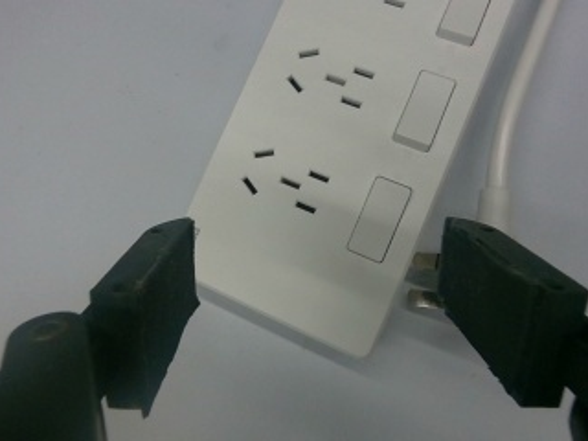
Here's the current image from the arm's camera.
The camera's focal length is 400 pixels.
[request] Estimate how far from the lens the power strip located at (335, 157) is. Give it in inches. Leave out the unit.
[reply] 6.0
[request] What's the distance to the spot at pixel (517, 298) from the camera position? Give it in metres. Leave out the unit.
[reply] 0.074
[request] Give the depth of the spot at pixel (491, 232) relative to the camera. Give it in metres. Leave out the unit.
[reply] 0.091
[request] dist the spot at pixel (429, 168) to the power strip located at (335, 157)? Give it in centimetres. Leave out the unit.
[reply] 3.4
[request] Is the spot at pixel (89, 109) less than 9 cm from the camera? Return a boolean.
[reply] False
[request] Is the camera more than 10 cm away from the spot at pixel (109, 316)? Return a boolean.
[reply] False
